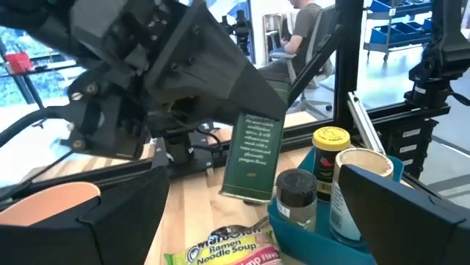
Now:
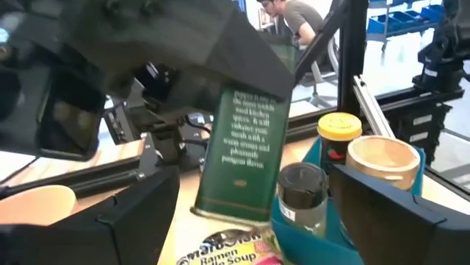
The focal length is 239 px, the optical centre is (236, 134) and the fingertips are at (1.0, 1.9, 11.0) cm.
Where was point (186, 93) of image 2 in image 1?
[207, 108]
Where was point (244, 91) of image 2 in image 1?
[253, 114]
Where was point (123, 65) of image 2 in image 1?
[173, 98]
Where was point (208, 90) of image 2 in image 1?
[222, 107]
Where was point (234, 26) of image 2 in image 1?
[246, 73]
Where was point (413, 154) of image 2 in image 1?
[389, 165]
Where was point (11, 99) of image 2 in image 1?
[96, 119]
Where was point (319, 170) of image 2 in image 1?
[311, 176]
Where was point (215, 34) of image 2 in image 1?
[234, 79]
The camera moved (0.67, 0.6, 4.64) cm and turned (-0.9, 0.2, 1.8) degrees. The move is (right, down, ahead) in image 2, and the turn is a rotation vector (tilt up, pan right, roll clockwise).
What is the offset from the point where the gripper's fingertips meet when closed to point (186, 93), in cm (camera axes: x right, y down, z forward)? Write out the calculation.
Match in image 1: (207, 108)
Lens distortion: small
Corrected for the turn = (207, 108) rotated by (0.9, -0.2, -1.8) degrees = (205, 105)
Shift in x = 205 - 186 = 19 px
Pixels from centre = 205 - 236 = -31 px
Depth = (focal length * move right - pixels from centre * move ahead) / shift = (239 * 0.67 - (-31) * 4.64) / 19 = (160.13 - (-143.84)) / 19 = 303.97 / 19 = 16.0 cm
Right of the camera = (x - centre x) * depth / focal length = (186 - 236) * 16.0 / 239 = -3.3 cm
Down from the camera = (y - centre y) * depth / focal length = (93 - 134) * 16.0 / 239 = -2.7 cm
Offset = (right, down, depth) - fingertips = (-3.3, -2.7, 16.0) - (1.0, 1.9, 11.0) = (-4.3, -4.6, 5.0) cm
If I closed now, would that point be between the fingertips? no
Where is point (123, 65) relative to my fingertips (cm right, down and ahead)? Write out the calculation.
Match in image 1: (173, 98)
Lens distortion: small
Corrected for the turn = (173, 98) rotated by (0.9, -0.2, -1.8) degrees = (171, 96)
Shift in x = 171 - 123 = 48 px
Pixels from centre = 171 - 236 = -65 px
Depth = (focal length * move right - pixels from centre * move ahead) / shift = (239 * 0.67 - (-65) * 4.64) / 48 = (160.13 - (-301.6)) / 48 = 461.73 / 48 = 9.6 cm
Right of the camera = (x - centre x) * depth / focal length = (123 - 236) * 9.6 / 239 = -4.5 cm
Down from the camera = (y - centre y) * depth / focal length = (65 - 134) * 9.6 / 239 = -2.8 cm
Offset = (right, down, depth) - fingertips = (-4.5, -2.8, 9.6) - (1.0, 1.9, 11.0) = (-5.5, -4.7, -1.4) cm
If I closed now, would that point be between the fingertips? no
